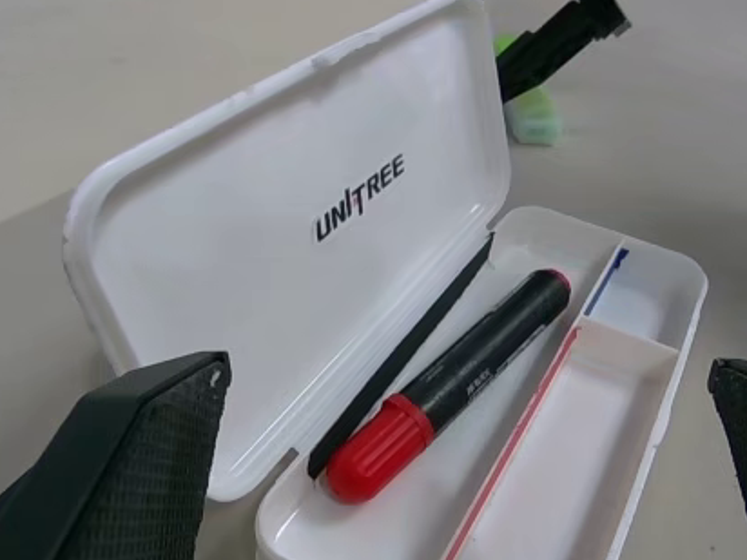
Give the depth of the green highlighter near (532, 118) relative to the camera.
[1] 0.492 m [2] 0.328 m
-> 2
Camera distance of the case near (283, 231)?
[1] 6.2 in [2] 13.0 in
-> 1
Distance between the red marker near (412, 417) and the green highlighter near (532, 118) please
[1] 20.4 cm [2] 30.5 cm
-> 1
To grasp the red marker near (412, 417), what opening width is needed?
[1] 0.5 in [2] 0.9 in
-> 1
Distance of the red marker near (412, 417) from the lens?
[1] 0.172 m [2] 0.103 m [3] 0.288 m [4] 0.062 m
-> 1
